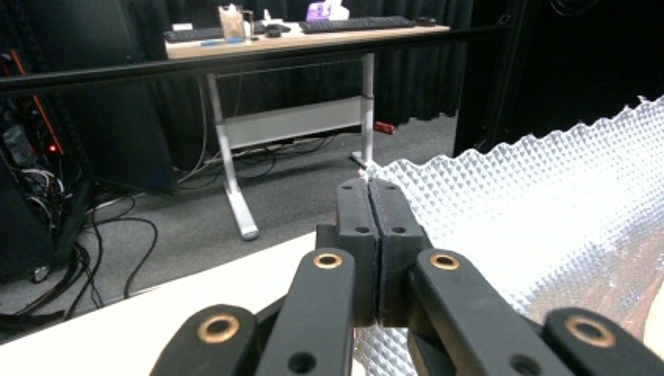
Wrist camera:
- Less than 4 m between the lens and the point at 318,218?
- yes
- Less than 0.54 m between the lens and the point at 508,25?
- no
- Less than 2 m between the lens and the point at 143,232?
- yes
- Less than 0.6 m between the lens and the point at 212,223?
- no
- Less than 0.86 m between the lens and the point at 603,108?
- no
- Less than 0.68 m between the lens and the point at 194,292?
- yes
